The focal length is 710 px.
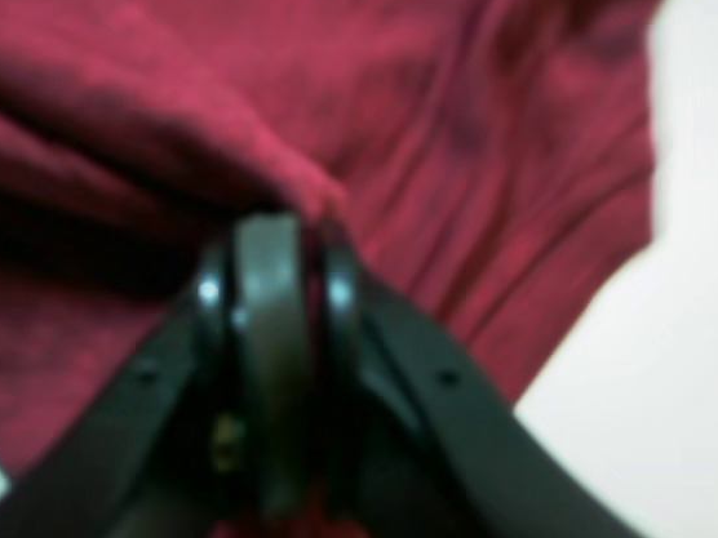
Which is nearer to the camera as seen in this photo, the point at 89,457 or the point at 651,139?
the point at 89,457

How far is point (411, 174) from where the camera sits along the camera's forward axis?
0.565ft

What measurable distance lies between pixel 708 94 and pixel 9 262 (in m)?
0.18

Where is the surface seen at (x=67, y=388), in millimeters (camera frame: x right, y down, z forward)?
(-56, 23, 131)

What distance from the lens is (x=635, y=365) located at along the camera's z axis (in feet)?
0.58

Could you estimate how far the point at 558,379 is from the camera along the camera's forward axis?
16.9 centimetres

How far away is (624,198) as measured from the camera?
0.600 ft

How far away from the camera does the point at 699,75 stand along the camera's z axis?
0.665ft

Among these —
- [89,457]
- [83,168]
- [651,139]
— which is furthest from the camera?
[651,139]

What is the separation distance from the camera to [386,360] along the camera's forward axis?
0.290ft

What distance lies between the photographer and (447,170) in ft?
0.57

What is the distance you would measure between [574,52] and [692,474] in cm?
11.0

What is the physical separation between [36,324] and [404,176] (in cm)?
8.9

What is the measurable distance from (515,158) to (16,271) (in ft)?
0.38

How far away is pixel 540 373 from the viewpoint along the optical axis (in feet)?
0.55

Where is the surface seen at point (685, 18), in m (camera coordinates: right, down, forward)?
(0.088, -0.068, 0.206)

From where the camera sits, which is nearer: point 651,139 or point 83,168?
point 83,168

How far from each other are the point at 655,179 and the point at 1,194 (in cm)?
15.5

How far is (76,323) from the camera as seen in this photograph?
0.450 feet

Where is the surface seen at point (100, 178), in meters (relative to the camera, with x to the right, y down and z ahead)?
(-0.049, -0.017, 0.132)

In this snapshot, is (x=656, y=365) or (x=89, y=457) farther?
(x=656, y=365)

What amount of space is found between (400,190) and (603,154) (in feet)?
0.17

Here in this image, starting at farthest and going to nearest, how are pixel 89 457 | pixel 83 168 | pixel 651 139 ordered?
pixel 651 139 → pixel 83 168 → pixel 89 457
